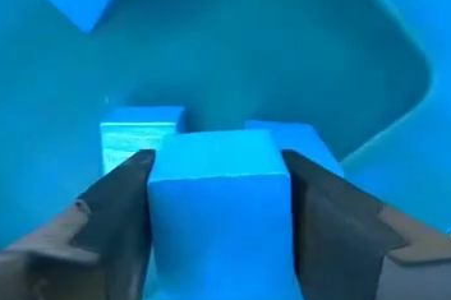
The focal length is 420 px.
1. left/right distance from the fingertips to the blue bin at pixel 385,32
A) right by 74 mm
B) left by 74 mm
A)
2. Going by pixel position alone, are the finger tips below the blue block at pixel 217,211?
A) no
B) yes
A)
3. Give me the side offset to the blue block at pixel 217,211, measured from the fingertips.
left by 3 mm
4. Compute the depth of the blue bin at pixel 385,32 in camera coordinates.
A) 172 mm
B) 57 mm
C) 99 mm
A)
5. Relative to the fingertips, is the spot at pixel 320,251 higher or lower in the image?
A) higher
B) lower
B)
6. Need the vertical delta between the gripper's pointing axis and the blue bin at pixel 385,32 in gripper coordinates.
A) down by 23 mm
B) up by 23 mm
B)
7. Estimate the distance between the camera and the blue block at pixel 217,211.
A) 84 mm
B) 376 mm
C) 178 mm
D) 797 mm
A)
